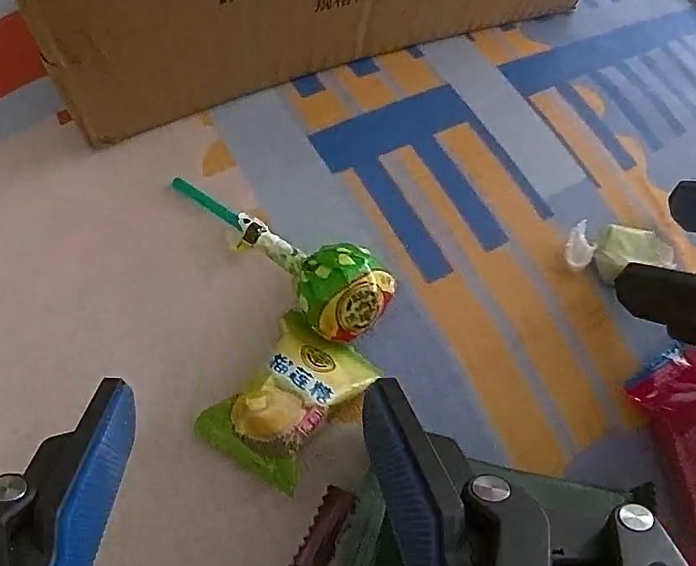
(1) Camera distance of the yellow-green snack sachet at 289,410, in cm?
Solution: 12.0 cm or so.
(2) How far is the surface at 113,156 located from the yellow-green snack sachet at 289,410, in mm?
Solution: Somewhere around 105 mm.
